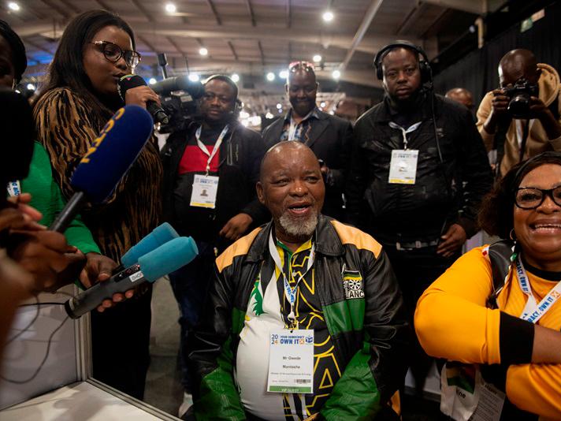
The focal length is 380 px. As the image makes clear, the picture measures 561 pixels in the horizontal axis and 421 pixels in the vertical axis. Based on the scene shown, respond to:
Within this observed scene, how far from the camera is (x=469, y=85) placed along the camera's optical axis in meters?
7.36

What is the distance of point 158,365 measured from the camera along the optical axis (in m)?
3.20

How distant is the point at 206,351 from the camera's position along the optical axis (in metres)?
1.54

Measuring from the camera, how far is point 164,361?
3.27 meters

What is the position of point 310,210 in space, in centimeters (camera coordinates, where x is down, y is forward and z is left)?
(0, 176, -14)

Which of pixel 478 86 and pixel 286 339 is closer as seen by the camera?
pixel 286 339

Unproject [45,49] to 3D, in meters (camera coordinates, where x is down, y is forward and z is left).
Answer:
(-4.78, 11.23, 6.98)

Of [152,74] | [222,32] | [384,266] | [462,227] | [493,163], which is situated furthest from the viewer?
[152,74]

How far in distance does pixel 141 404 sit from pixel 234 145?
1.86 m

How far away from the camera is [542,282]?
1.32 meters

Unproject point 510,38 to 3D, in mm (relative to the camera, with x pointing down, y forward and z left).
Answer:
(-2593, 5776, -3471)

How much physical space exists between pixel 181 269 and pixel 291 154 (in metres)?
1.13

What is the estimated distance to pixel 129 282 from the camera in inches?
33.2

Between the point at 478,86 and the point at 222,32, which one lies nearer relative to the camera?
the point at 478,86

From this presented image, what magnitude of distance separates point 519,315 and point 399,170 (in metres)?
1.13

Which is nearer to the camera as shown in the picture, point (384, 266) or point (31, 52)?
point (384, 266)

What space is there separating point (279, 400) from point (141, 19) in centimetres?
1014

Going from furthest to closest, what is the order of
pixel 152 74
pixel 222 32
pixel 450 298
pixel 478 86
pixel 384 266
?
pixel 152 74
pixel 222 32
pixel 478 86
pixel 384 266
pixel 450 298

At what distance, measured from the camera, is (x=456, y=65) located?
26.0ft

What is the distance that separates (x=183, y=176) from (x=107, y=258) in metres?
1.48

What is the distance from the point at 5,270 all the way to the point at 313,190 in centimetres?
155

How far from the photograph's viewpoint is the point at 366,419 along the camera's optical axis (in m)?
1.32

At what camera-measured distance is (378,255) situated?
1613 millimetres
